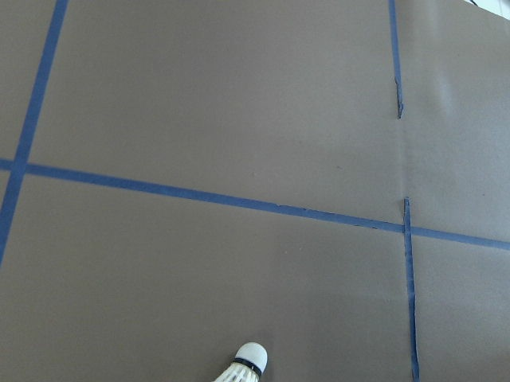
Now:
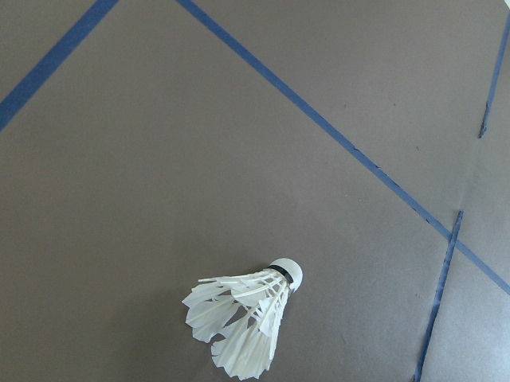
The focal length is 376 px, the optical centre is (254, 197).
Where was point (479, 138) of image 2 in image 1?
[399, 118]
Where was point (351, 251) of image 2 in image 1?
[309, 298]
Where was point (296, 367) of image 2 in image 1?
out of view
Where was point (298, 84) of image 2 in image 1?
[202, 182]
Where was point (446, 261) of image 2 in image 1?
[407, 253]
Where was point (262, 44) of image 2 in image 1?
[155, 169]
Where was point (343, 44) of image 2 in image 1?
[230, 118]
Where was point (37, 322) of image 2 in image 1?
out of view
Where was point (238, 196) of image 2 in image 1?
[188, 312]
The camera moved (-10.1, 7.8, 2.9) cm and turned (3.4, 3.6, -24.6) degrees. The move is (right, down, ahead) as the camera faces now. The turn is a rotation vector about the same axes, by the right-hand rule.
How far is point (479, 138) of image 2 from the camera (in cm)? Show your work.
In image 1: (399, 118)
Lens distortion: small
Corrected for the turn = (399, 118) rotated by (-3.4, -3.6, 24.6) degrees = (387, 202)
Parallax in x = 387 − 479 = -92 px
Pixels from centre = 387 − 254 = 133 px
Depth = (focal length × move right − pixels from centre × move ahead) ÷ parallax = (376 × (-10.1) − 133 × 2.9) ÷ (-92) = (-3797.6 − 385.7) ÷ (-92) = -4183.3 ÷ (-92) = 45.5 cm
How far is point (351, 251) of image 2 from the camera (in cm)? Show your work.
In image 1: (309, 298)
Lens distortion: small
Corrected for the turn = (309, 298) rotated by (-3.4, -3.6, 24.6) degrees = (234, 330)
Parallax in x = 234 − 351 = -117 px
Pixels from centre = 234 − 254 = -20 px
Depth = (focal length × move right − pixels from centre × move ahead) ÷ parallax = (376 × (-10.1) − (-20) × 2.9) ÷ (-117) = (-3797.6 − (-58)) ÷ (-117) = -3739.6 ÷ (-117) = 32.0 cm
